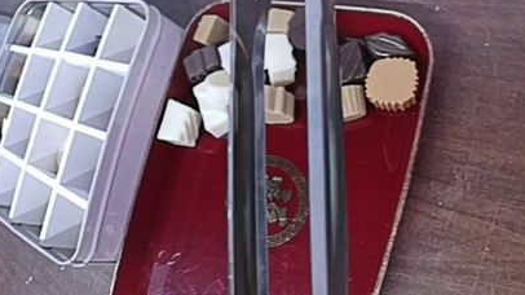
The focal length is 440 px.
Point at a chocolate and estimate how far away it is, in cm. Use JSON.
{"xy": [203, 61], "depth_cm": 27.9}
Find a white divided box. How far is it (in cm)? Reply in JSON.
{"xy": [51, 104], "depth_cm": 30.1}
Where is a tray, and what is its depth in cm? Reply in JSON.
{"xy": [172, 274], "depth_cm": 27.1}
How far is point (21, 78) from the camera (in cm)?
32.1
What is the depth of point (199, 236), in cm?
27.0
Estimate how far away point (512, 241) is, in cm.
19.8
